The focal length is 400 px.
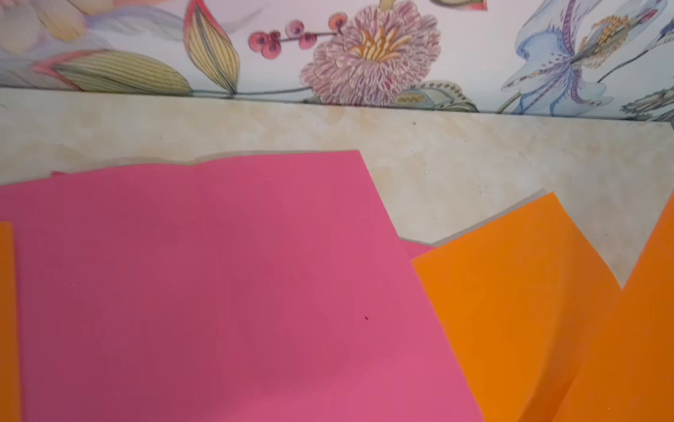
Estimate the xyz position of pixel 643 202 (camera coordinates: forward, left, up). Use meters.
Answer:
(0.376, -0.278, 0.005)

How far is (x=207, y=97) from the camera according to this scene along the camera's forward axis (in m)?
0.24

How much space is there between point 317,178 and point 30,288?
142 millimetres

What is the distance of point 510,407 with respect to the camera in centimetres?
21.3

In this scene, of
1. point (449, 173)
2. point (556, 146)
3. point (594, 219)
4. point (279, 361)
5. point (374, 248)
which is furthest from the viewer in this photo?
point (556, 146)

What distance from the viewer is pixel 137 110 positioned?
0.692 ft

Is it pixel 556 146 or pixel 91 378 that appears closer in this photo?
pixel 91 378

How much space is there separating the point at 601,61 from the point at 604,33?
0.04m

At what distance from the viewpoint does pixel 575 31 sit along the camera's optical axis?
303 mm

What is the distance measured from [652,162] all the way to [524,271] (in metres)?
0.26

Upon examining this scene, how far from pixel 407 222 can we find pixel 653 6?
0.24 metres

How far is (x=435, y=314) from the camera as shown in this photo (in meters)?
0.22

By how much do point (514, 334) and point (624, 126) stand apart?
1.008 ft

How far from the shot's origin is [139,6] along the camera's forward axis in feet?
0.60

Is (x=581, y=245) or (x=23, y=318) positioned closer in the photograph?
(x=23, y=318)

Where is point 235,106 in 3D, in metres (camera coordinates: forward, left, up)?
(0.238, 0.060, 0.056)

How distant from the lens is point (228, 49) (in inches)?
8.60

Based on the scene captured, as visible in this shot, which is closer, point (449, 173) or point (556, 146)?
point (449, 173)

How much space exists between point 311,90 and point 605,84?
29.3 cm

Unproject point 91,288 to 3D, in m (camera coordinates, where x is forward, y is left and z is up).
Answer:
(0.160, 0.101, -0.030)

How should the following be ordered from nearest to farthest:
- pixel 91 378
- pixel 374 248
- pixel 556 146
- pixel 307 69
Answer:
1. pixel 91 378
2. pixel 374 248
3. pixel 307 69
4. pixel 556 146

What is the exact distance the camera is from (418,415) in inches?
7.42

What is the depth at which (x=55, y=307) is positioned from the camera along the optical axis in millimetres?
153
